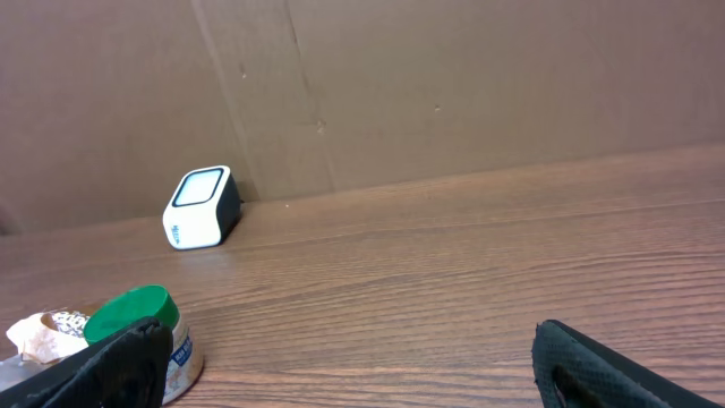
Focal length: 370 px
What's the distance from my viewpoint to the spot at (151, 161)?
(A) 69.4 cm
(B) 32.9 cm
A
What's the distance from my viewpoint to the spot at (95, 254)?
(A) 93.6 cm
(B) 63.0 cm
B
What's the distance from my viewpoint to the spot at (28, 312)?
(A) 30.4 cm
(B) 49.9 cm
B
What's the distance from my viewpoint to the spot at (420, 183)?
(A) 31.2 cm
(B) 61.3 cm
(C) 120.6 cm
B
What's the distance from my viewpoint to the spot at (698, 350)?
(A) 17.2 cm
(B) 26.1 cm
B
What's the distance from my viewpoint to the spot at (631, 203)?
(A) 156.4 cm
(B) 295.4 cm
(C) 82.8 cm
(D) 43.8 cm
D
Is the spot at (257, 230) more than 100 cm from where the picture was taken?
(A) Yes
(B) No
B
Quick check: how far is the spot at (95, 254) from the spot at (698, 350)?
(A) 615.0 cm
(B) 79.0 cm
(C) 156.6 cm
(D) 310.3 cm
B
